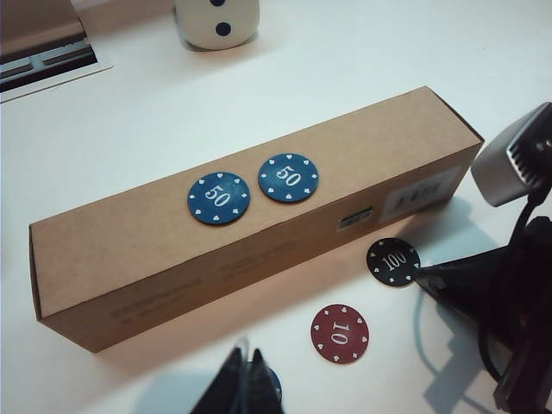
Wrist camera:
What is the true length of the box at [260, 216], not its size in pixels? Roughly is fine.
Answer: 29 cm.
